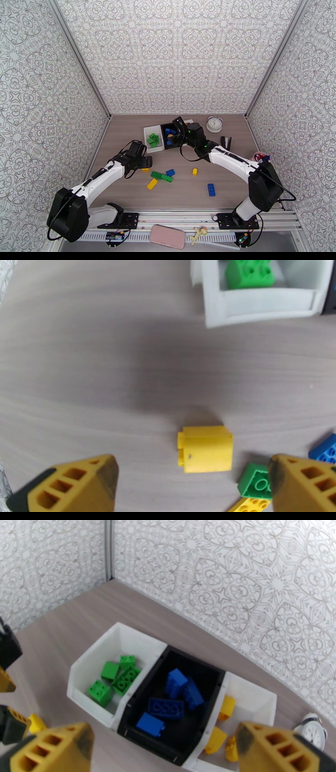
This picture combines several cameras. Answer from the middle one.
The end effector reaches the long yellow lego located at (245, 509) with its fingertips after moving 5.8 cm to the right, 11.2 cm down and 1.4 cm forward.
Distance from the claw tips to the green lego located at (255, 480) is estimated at 9.7 cm.
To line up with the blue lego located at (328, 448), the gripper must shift right.
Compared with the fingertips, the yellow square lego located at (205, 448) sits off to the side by 1.0 cm to the right.
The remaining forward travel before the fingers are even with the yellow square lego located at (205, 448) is 3.8 cm.
